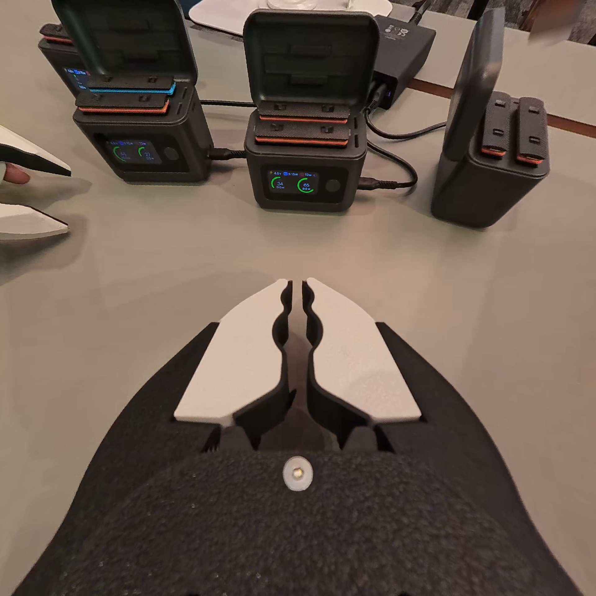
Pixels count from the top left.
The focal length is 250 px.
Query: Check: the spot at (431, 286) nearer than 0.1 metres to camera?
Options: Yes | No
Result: No
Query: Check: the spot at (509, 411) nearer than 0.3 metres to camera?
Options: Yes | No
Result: Yes
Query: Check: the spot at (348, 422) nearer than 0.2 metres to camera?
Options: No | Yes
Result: Yes
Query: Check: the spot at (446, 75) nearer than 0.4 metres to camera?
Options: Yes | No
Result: Yes
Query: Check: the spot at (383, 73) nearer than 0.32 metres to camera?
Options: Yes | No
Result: Yes
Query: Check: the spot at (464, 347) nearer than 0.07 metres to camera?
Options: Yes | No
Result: No
